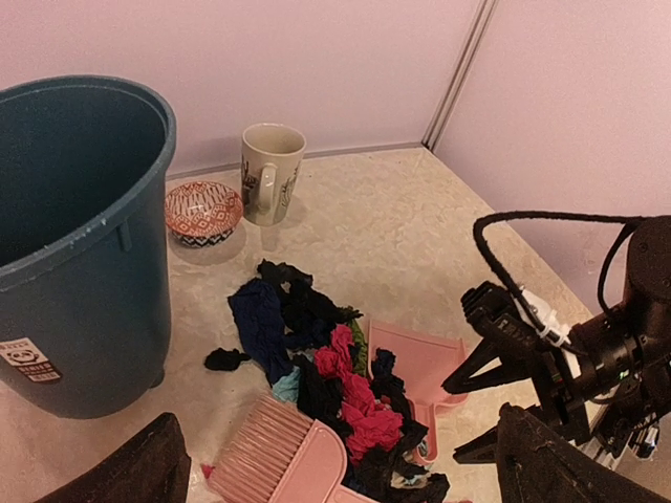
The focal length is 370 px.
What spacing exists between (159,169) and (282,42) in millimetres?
474

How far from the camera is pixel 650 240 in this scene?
0.158 meters

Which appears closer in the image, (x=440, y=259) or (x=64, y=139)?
(x=64, y=139)

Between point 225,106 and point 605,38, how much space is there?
74.1cm

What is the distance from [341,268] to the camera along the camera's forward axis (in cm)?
55.0

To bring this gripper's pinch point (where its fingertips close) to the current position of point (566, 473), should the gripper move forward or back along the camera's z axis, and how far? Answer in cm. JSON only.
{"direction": "back", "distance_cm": 3.7}

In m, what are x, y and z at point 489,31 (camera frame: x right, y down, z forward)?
(0.363, -0.524, 0.723)

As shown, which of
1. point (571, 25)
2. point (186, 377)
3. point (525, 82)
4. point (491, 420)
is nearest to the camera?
point (186, 377)

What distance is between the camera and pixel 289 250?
55.0cm

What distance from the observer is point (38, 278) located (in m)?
0.137

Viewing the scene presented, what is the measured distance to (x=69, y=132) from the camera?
0.274 metres

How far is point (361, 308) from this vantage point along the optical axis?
1.661 ft

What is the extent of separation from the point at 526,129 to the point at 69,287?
0.856m

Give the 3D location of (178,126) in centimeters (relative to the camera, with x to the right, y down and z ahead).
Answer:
(-26.7, -21.3, 56.4)

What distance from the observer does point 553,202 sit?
0.721m

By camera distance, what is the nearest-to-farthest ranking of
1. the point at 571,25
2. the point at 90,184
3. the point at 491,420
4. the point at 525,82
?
1. the point at 90,184
2. the point at 491,420
3. the point at 571,25
4. the point at 525,82

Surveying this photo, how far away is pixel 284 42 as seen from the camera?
0.554m

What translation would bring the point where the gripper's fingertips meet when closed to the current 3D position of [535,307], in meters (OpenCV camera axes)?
(0.115, -0.018, 0.100)

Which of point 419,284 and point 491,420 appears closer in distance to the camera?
point 491,420

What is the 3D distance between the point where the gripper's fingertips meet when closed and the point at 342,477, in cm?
27.8

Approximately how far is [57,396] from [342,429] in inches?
10.63

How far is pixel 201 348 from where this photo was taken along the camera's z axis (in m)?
0.406

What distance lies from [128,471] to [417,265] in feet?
1.850

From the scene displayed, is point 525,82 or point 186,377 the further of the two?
point 525,82

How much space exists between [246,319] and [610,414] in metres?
0.588

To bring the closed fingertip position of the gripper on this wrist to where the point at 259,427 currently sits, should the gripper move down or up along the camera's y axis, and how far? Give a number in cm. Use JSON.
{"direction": "down", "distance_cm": 12.4}

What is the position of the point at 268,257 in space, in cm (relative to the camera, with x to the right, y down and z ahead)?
(-9.8, 0.7, 53.1)
